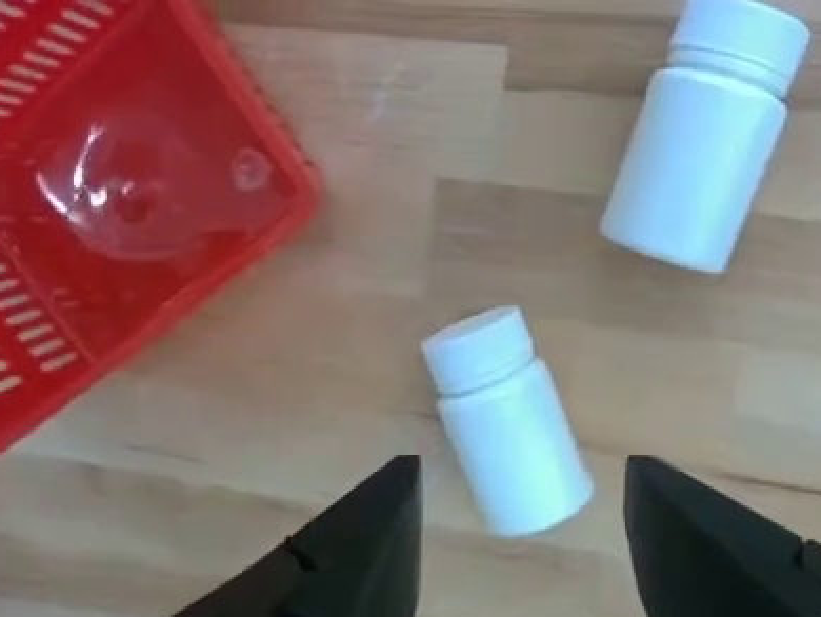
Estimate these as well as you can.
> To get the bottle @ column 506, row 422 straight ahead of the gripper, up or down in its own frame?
down
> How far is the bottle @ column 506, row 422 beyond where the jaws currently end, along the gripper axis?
105 mm
